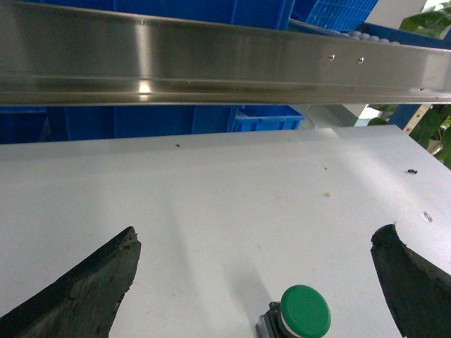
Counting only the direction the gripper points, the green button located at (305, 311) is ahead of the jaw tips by 0.045 meters.
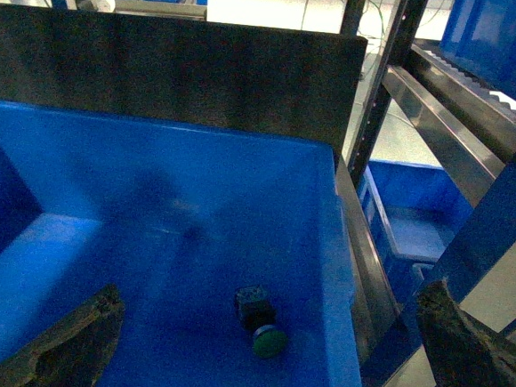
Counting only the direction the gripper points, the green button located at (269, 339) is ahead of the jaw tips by 0.170 meters.
